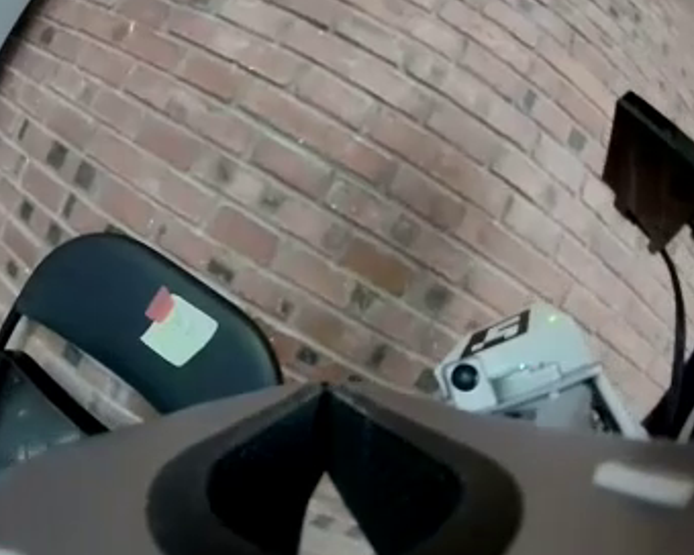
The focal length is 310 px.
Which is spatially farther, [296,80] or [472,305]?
[472,305]

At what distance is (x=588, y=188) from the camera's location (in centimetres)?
45.7

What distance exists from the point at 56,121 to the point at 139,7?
0.241 m

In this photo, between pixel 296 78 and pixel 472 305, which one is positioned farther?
pixel 472 305

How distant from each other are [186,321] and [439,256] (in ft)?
1.205

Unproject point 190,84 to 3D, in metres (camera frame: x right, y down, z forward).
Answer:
(-0.226, -0.279, 0.359)

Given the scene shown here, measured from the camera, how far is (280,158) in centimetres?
39.7

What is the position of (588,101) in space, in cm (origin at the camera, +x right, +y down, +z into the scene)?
(44.5, -29.7, 42.6)

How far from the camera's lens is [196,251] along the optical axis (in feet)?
1.348

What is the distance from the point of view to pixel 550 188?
17.66 inches

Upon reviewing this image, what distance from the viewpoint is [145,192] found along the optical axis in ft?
1.264

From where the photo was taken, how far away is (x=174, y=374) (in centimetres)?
38.2

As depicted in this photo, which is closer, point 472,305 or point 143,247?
point 143,247

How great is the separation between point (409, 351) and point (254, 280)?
0.256 m

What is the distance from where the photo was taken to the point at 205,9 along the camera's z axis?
0.334 m

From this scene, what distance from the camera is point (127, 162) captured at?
1.222 feet

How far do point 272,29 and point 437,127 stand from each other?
288 millimetres
